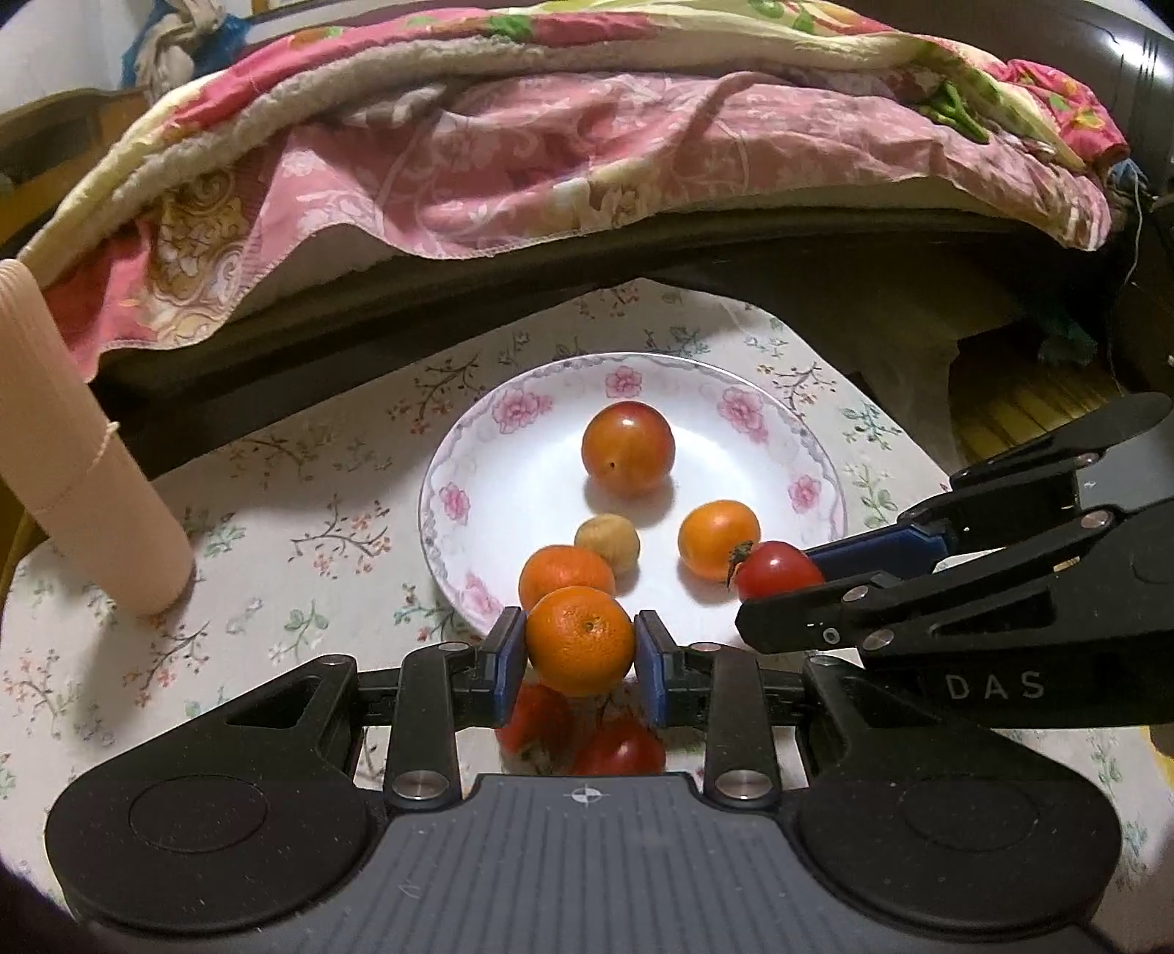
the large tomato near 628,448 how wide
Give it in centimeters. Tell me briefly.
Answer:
In reality, the large tomato near 628,448 is 4.2 centimetres wide.
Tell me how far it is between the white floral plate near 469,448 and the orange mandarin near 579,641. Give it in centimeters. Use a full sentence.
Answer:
Between the white floral plate near 469,448 and the orange mandarin near 579,641, the distance is 13.8 centimetres.
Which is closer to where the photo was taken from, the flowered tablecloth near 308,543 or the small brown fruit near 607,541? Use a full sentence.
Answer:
The flowered tablecloth near 308,543 and the small brown fruit near 607,541 differ in depth, and the closer of them is the small brown fruit.
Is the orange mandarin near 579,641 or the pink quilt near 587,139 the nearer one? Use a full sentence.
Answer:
Between the orange mandarin near 579,641 and the pink quilt near 587,139, the one more in the foreground is the orange mandarin.
